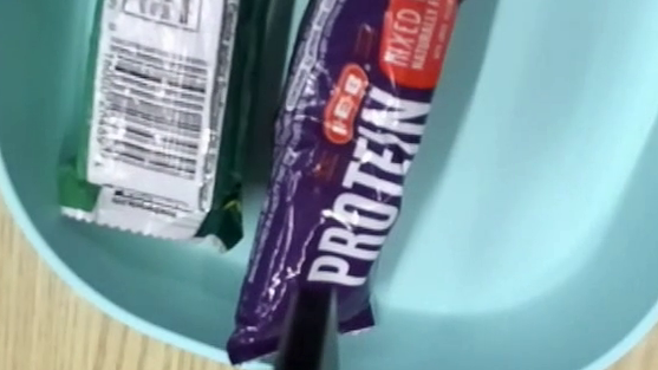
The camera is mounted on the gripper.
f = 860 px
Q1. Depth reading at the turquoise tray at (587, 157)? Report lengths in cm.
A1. 23.4

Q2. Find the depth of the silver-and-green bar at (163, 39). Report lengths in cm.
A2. 20.6

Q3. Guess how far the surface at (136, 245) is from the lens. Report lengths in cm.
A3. 25.3

